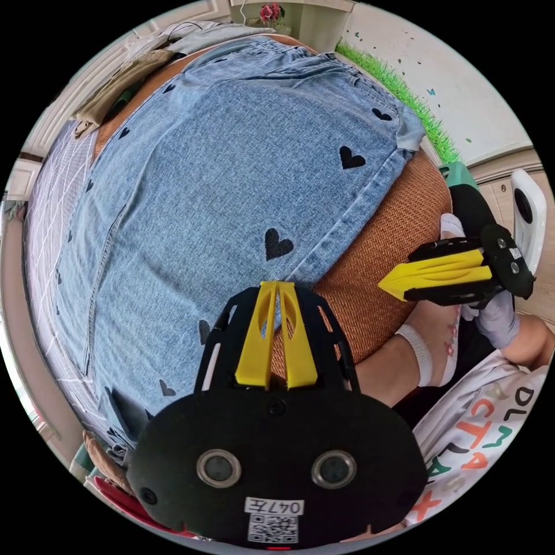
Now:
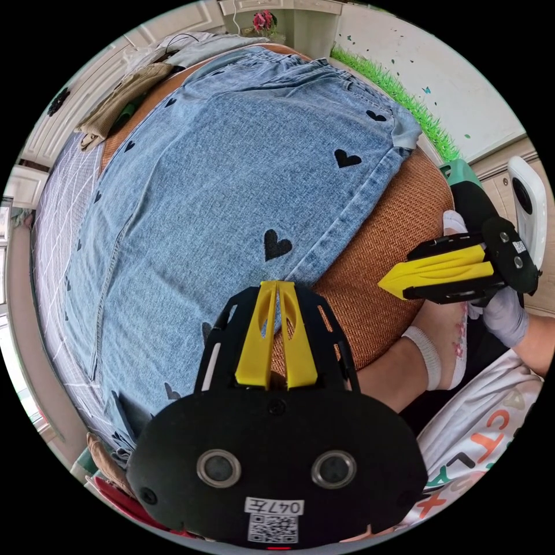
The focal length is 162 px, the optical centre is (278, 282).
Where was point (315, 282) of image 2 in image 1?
[315, 283]
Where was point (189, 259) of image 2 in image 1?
[186, 255]
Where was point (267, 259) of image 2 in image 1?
[268, 259]
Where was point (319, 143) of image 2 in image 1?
[325, 137]
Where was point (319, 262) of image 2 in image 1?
[320, 264]
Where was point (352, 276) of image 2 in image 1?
[351, 274]
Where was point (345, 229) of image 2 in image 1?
[347, 231]
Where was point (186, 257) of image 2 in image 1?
[183, 253]
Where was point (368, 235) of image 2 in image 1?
[368, 234]
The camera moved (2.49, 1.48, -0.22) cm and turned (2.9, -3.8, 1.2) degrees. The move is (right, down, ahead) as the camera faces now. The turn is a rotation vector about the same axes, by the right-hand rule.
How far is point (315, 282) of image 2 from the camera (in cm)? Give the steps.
In image 1: (315, 283)
Lens distortion: small
With the camera's turn undone = (315, 283) rotated by (-2.9, 3.8, -1.2) degrees = (327, 290)
Disparity in x = 327 - 315 = 12 px
Pixels from centre = 327 - 278 = 49 px
Depth = (focal length * move right - pixels from centre * move ahead) / disparity = (162 * 2.49 - 49 * (-0.22)) / 12 = (403.38 - (-10.78)) / 12 = 414.16 / 12 = 34.5 cm
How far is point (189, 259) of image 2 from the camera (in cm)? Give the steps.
In image 1: (186, 255)
Lens distortion: too large to triangulate
Depth by eye ~ 38.6 cm
